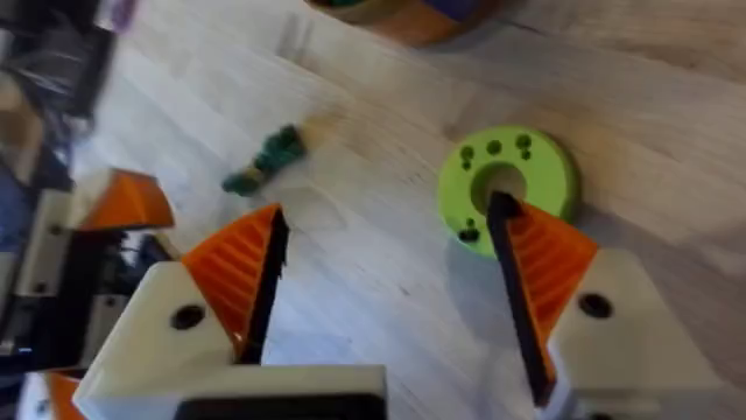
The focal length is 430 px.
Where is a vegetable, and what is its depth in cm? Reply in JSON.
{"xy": [267, 160], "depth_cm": 42.5}
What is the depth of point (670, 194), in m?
0.248
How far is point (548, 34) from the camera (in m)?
0.302
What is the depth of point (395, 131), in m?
0.368
